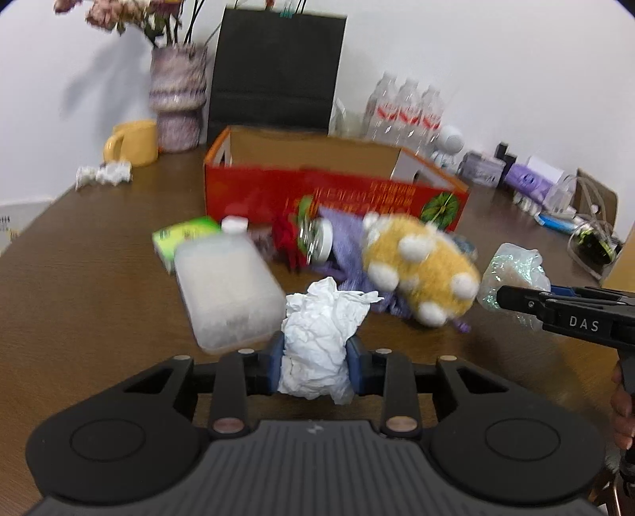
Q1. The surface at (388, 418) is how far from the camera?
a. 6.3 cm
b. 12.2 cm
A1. a. 6.3 cm

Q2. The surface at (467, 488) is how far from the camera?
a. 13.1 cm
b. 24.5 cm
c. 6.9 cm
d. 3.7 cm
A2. d. 3.7 cm

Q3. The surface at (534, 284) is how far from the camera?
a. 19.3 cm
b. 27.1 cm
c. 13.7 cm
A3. a. 19.3 cm

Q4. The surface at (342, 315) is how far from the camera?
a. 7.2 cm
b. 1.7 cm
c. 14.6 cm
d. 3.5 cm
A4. c. 14.6 cm

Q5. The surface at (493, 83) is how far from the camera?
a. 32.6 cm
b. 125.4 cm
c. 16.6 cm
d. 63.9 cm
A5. d. 63.9 cm

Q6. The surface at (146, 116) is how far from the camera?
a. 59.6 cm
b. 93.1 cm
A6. a. 59.6 cm

